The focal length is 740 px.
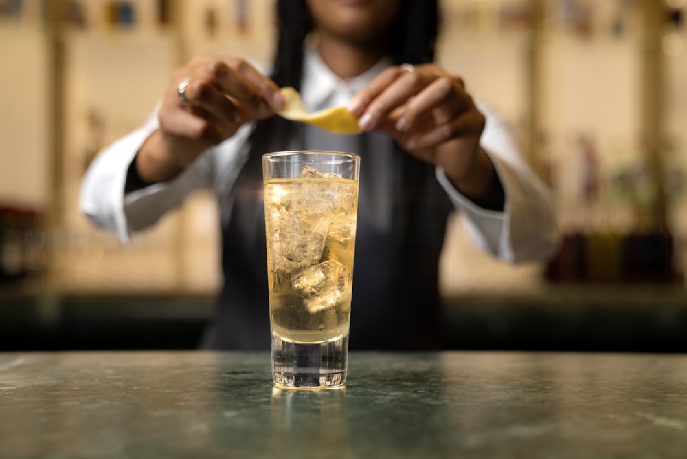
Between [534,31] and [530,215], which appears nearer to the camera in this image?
[530,215]

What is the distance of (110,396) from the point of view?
632 millimetres

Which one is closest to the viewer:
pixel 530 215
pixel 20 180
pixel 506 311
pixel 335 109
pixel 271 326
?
pixel 271 326

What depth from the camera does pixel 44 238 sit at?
3309 millimetres

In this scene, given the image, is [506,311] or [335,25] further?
[506,311]

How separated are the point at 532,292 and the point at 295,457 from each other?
6.31ft

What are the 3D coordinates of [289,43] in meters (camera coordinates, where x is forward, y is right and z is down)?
(1.63, -0.12, -0.41)

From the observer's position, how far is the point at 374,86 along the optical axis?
99cm

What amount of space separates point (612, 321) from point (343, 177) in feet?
5.38

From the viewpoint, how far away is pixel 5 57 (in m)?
3.39

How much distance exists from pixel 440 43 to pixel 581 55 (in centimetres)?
69

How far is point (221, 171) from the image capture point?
164 cm

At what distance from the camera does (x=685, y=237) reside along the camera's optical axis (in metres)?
3.32

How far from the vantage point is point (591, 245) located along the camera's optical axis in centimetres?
291

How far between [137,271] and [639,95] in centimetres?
248

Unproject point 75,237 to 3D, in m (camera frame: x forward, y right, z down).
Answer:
(3.36, -1.22, 0.03)

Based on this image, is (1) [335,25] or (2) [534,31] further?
(2) [534,31]

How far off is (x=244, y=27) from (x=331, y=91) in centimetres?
189

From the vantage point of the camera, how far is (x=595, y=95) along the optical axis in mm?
3475

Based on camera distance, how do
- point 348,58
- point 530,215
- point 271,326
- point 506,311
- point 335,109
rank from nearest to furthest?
point 271,326 → point 335,109 → point 530,215 → point 348,58 → point 506,311

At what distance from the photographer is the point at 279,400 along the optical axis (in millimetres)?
614

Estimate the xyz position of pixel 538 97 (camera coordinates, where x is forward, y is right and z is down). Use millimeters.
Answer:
(3467, 916, -620)

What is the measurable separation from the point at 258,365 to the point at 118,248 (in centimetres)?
264
